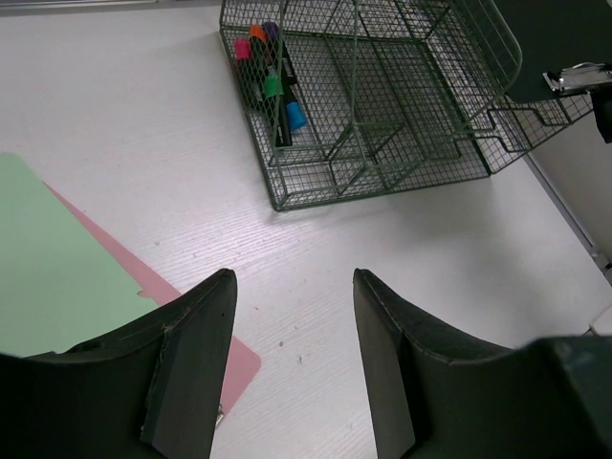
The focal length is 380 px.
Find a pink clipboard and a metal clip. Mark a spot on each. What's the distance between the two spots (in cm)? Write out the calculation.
Pink clipboard: at (243, 367), depth ≈ 38.1 cm
Metal clip: at (585, 76), depth ≈ 38.8 cm
Gap across the image ≈ 46.7 cm
Depth gap = 38.8 - 38.1 = 0.7 cm
Straight-line distance = √(gap across the image² + depth gap²) = √(46.7² + 0.7²) = 46.7 cm
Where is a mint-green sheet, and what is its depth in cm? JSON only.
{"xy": [67, 294], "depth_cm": 35.0}
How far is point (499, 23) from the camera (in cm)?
36.1
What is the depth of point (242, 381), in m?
0.376
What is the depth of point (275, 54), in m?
0.525
